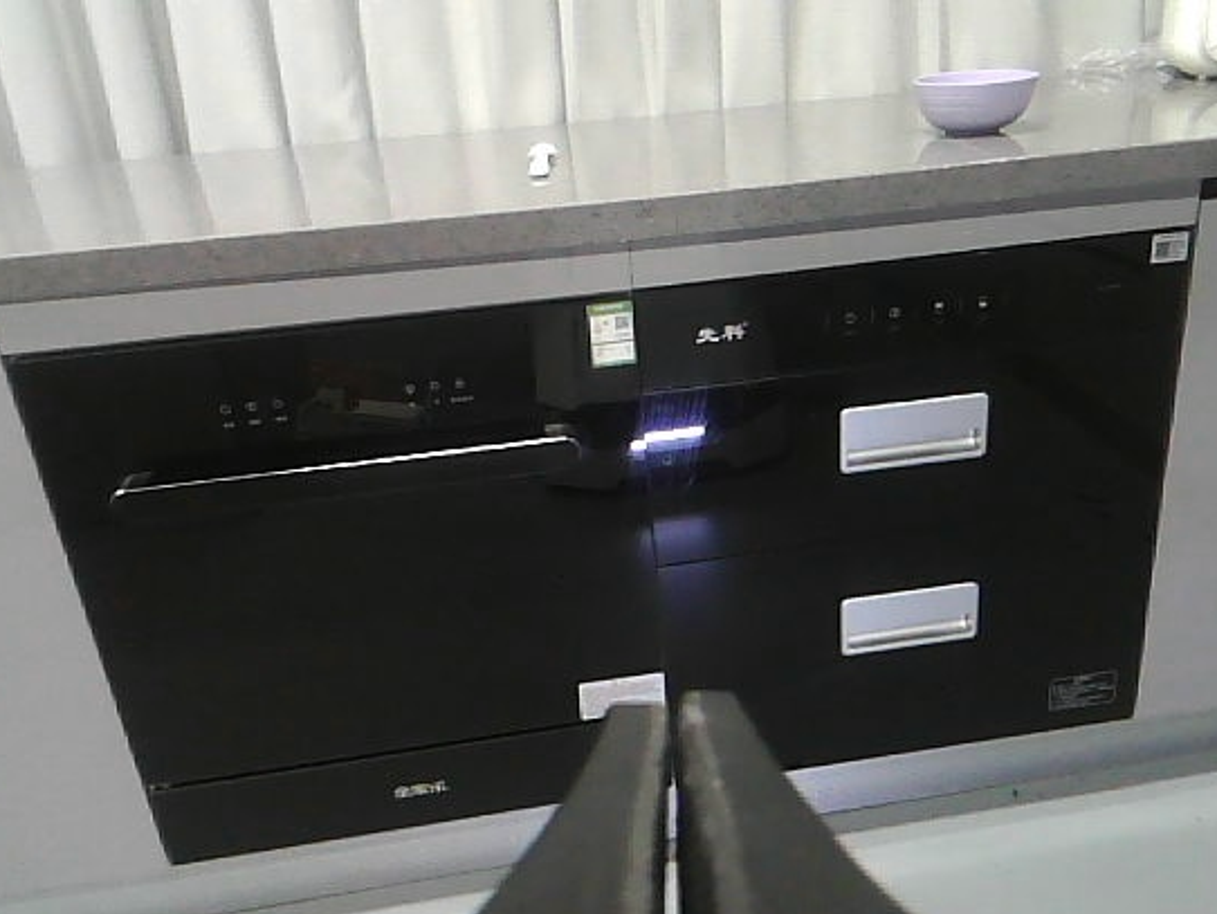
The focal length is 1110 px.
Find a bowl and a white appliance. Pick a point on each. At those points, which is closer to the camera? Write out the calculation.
Bowl: at (966, 102), depth ≈ 116.2 cm
White appliance: at (1215, 39), depth ≈ 142.6 cm
Compare the depths: 116.2 < 142.6
Answer: bowl
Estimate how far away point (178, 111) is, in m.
1.510
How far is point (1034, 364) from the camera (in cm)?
117.3
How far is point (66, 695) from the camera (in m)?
1.152
